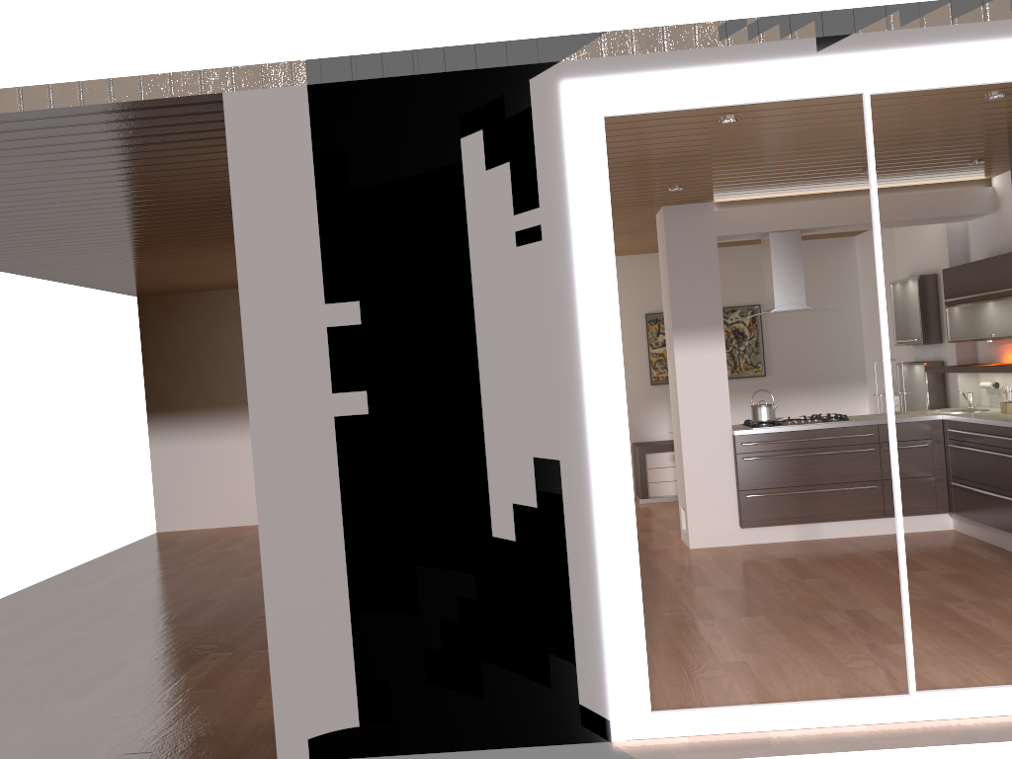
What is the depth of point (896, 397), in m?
7.083
